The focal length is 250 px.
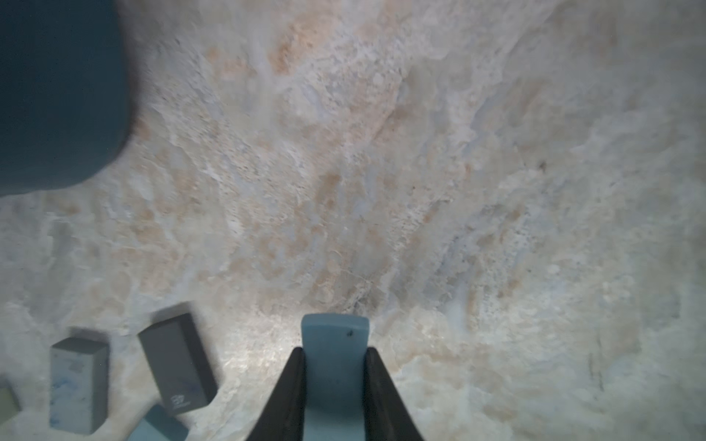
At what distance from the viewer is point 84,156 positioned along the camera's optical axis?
10.4cm

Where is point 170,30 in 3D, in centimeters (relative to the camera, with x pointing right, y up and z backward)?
(-8.0, 8.6, -11.9)

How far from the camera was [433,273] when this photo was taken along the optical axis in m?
0.124

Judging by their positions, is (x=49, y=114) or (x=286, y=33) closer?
(x=49, y=114)

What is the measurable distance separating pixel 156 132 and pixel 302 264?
0.095 metres

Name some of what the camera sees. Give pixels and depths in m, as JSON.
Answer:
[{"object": "light blue rectangular eraser", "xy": [335, 330], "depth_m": 0.088}, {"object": "beige marbled tabletop", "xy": [420, 171], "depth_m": 0.119}]

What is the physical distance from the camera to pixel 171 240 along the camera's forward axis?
0.130m

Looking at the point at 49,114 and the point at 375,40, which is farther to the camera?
the point at 375,40

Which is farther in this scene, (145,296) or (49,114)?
(145,296)

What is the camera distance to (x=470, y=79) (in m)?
0.114

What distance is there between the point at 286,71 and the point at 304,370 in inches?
4.72

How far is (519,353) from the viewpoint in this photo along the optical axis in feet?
0.410

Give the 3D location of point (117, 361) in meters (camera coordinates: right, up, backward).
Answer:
(-0.122, -0.073, -0.138)

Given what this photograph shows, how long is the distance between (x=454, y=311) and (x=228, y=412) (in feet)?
0.436

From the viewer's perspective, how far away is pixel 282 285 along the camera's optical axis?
12.9 centimetres

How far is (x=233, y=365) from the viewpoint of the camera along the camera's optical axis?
13.5 cm

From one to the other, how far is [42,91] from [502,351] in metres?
0.211

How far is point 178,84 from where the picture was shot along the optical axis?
122 millimetres
